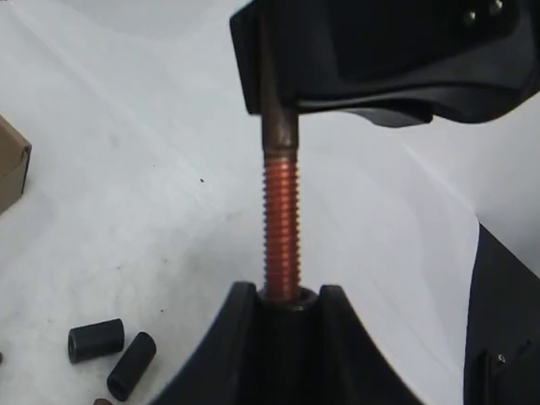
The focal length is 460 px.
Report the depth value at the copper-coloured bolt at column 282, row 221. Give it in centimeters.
Around 10.5 centimeters.

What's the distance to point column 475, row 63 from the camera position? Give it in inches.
That's 4.0 inches.

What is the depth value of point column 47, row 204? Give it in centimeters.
Point column 47, row 204 sits about 30.2 centimeters away.

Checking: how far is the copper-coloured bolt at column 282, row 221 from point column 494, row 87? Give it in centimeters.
5.8 centimeters

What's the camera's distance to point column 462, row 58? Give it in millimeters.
102 millimeters from the camera.

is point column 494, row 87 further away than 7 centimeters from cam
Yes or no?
Yes

